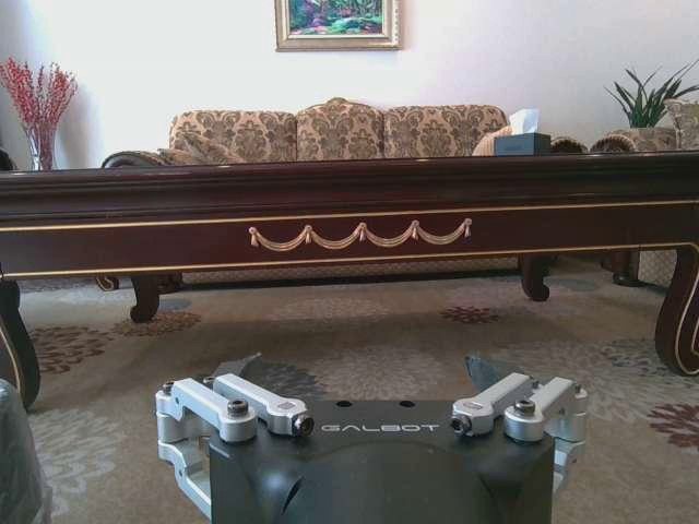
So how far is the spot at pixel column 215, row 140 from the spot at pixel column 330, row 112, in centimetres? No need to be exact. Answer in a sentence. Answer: The Euclidean distance from the spot at pixel column 215, row 140 to the spot at pixel column 330, row 112 measures 69 cm.
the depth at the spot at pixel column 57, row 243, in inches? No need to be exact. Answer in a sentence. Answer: The estimated depth of the spot at pixel column 57, row 243 from the camera is 33 in.
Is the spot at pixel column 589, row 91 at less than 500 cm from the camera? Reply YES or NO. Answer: YES
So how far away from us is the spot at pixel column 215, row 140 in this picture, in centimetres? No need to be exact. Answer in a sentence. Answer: The distance from the camera to the spot at pixel column 215, row 140 is 243 cm.
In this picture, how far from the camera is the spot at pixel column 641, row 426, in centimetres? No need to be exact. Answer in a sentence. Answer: The distance from the camera to the spot at pixel column 641, row 426 is 78 cm.
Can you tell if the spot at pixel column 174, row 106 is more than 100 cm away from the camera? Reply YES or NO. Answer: YES
